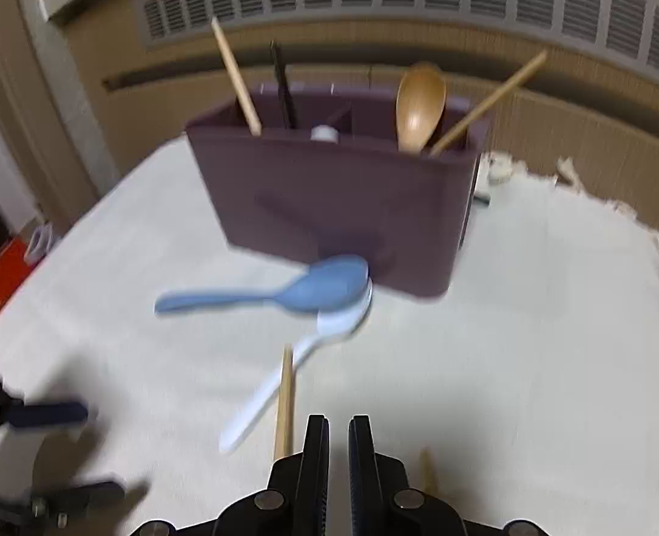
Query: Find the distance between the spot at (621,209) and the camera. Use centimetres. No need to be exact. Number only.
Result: 27
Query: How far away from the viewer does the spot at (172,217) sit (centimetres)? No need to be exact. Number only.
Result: 34
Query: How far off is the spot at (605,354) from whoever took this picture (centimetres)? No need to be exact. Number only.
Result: 19
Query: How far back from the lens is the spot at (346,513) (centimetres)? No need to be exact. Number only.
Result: 15
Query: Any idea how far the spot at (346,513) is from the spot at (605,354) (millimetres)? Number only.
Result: 188
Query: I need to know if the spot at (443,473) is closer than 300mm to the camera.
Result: yes
